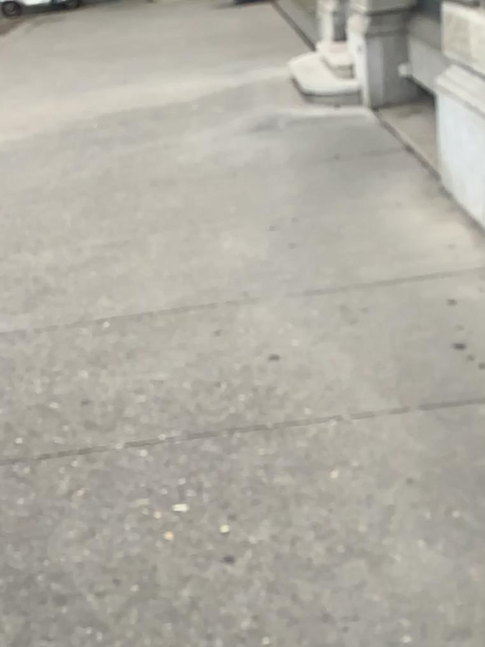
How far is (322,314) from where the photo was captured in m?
4.26

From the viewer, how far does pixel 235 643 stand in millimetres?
2484

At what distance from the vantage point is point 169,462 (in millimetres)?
3276

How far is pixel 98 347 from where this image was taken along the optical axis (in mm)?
4208

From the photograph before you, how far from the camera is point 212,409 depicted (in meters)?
3.58

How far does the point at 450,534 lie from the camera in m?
2.76

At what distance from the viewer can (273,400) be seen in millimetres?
3589

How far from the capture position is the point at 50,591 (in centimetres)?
274

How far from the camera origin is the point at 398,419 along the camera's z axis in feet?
11.0
